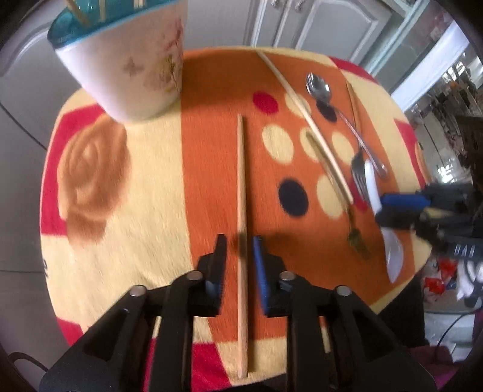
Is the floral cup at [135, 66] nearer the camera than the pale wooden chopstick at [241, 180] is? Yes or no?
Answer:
Yes.
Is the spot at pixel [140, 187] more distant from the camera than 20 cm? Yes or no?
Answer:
No.
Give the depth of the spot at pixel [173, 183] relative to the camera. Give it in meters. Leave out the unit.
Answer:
0.139
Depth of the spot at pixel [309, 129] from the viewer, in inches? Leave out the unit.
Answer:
6.8
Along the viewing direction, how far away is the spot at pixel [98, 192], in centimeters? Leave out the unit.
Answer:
12.8
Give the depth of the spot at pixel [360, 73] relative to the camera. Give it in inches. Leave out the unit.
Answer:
9.5
